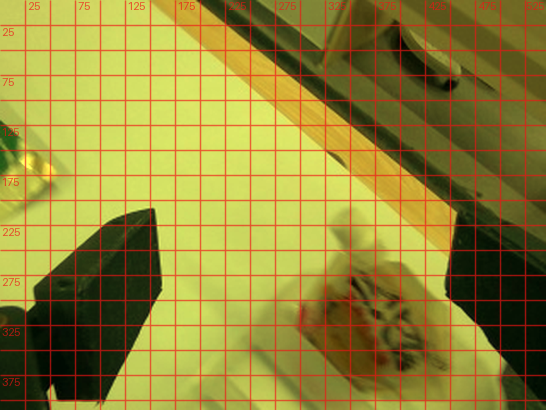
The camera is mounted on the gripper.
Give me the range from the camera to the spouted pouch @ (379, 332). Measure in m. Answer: Roughly 0.211 m.
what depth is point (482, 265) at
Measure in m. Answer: Roughly 0.084 m.
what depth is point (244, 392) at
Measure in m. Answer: Roughly 0.270 m.
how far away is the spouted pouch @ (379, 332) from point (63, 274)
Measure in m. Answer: Roughly 0.184 m.
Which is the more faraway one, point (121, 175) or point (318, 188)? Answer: Point (318, 188).
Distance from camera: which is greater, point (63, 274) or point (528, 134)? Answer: Point (528, 134).
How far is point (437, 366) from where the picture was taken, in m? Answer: Roughly 0.170 m.
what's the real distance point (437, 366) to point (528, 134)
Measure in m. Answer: Roughly 1.932 m.
